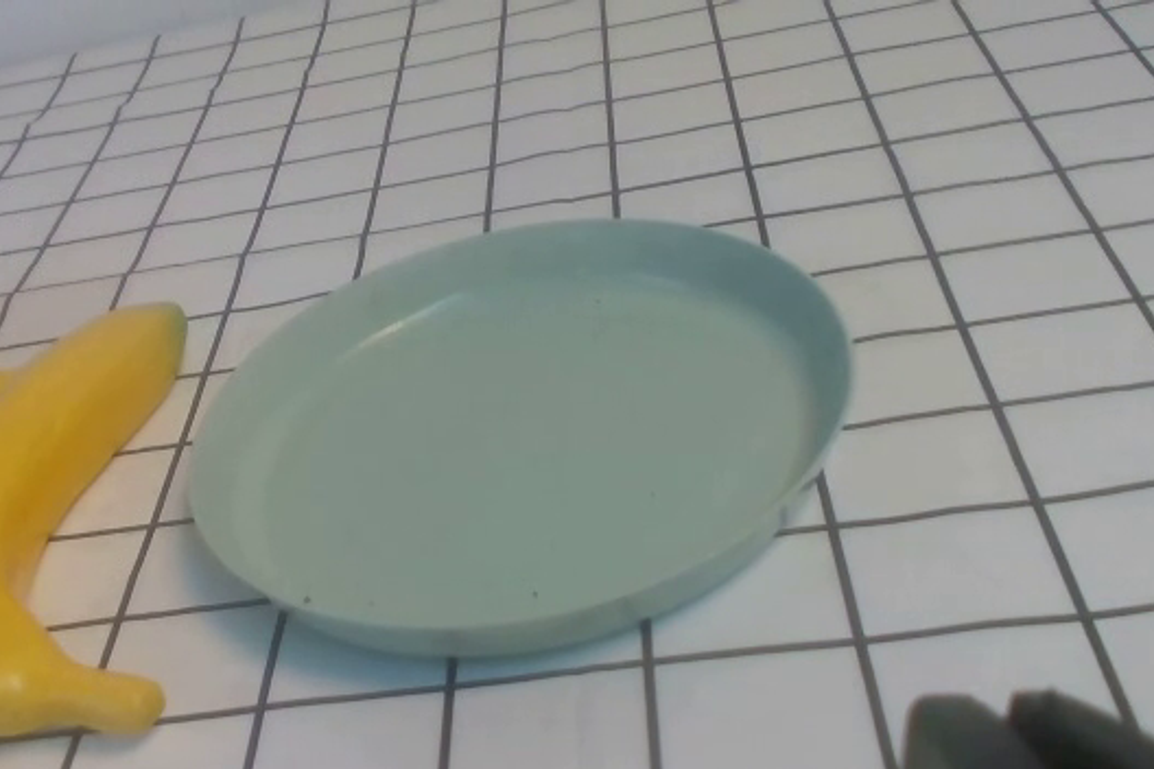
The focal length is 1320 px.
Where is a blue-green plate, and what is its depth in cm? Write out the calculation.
Position in the image: (525, 438)
Opposite edges: (194, 502), (849, 379)
Size in the image = √((849 − 194)² + (502 − 379)²) = 666 px
Physical size ≈ 19.3 cm
Depth = focal length × physical size ÷ size in the image = 1320 × 19.3 ÷ 666 = 38.3 cm
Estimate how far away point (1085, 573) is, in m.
0.322
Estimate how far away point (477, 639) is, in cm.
33.1
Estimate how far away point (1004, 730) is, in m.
0.105
